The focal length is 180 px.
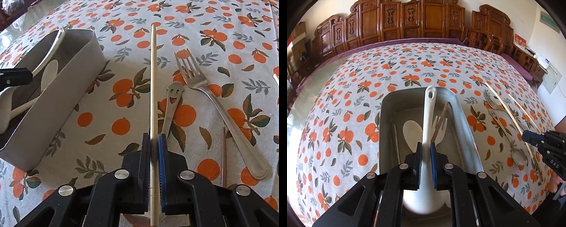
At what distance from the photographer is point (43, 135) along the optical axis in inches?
7.29

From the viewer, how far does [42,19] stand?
19.94 inches

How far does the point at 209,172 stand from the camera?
0.147 m

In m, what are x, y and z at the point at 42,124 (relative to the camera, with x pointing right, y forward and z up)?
(-0.109, 0.181, -0.014)

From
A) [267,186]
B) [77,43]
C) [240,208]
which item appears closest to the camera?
[240,208]

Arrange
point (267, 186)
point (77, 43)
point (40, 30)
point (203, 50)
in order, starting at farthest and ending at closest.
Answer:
point (40, 30), point (77, 43), point (203, 50), point (267, 186)

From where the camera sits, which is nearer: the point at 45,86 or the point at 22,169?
the point at 22,169

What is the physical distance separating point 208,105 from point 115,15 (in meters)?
0.313

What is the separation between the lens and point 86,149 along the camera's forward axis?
0.188m

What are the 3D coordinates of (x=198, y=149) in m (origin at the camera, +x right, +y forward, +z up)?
(0.056, 0.163, -0.035)

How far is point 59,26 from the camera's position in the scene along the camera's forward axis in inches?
16.25

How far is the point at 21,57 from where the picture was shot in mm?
367

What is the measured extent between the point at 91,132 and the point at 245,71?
0.208 meters

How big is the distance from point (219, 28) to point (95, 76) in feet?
0.739

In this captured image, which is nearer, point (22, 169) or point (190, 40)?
point (22, 169)

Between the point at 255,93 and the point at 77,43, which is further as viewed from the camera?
the point at 77,43

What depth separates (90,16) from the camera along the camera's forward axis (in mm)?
402

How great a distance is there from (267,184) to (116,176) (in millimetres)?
139

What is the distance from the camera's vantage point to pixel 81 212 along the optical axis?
0.071 meters

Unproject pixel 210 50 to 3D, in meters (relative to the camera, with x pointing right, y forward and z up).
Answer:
(0.104, 0.238, 0.092)

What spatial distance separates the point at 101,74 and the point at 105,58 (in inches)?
1.47

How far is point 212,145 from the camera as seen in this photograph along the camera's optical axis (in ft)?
0.528

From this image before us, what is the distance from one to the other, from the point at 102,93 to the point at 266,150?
20.4 centimetres
